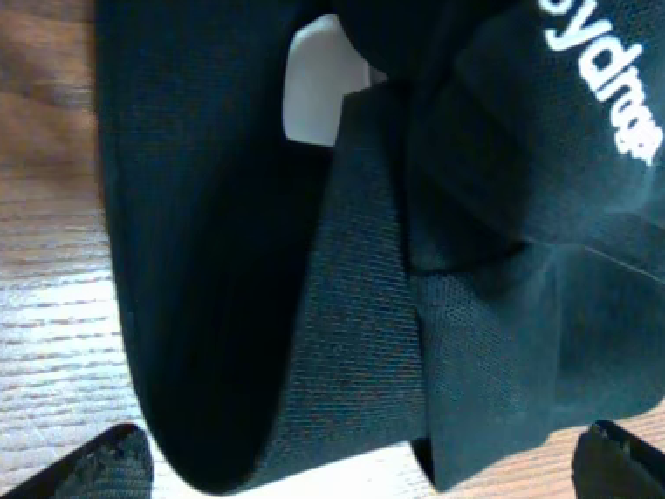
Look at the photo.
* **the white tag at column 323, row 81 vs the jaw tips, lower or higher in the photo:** higher
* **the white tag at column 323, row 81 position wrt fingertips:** 0.009 m to the left, 0.051 m up and 0.060 m forward
